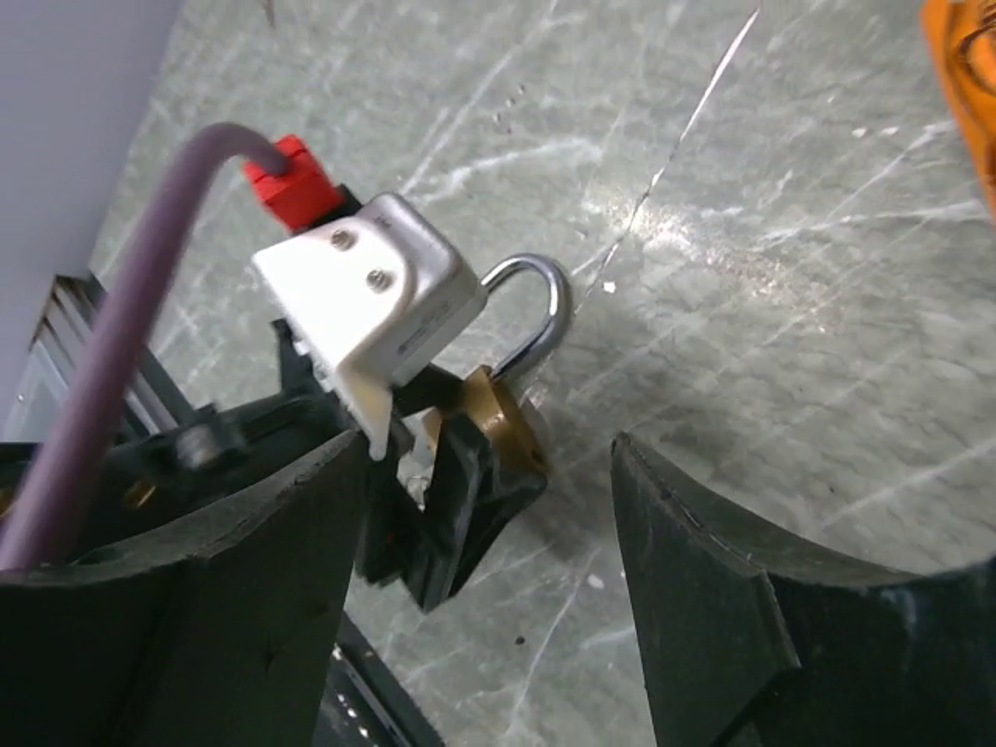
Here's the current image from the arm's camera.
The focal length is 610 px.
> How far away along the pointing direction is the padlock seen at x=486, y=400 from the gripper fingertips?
About 10.8 centimeters along the axis.
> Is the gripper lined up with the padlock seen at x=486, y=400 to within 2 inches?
no
